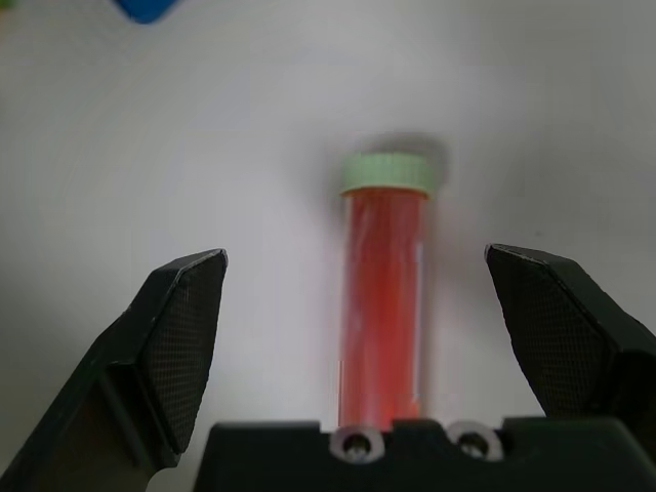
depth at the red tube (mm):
136
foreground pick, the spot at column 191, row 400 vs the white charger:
can't see any white charger
